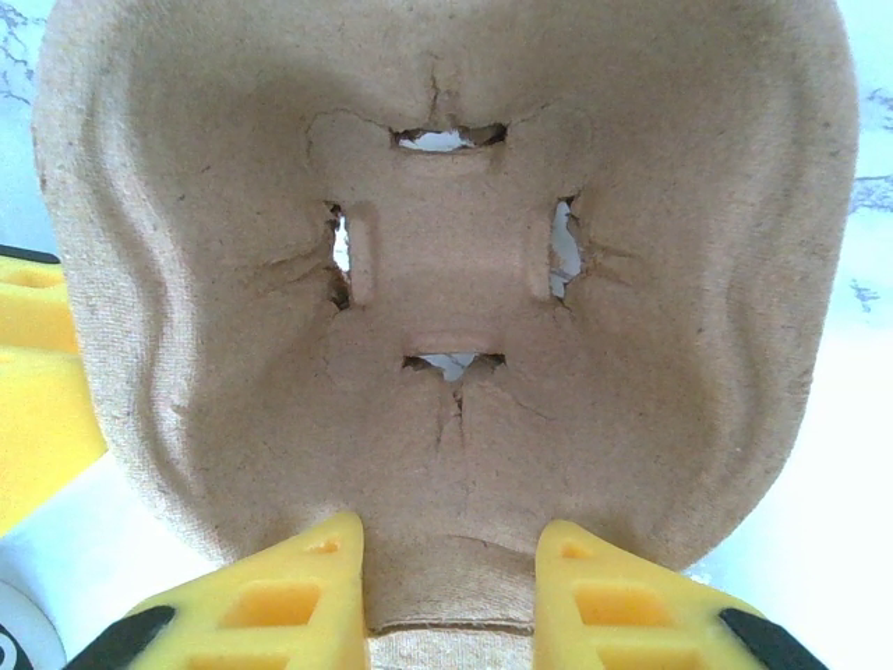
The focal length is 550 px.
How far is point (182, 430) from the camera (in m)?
0.084
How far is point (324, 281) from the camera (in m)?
0.111
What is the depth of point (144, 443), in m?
0.082
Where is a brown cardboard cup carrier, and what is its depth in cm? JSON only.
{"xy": [268, 401], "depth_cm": 10.0}
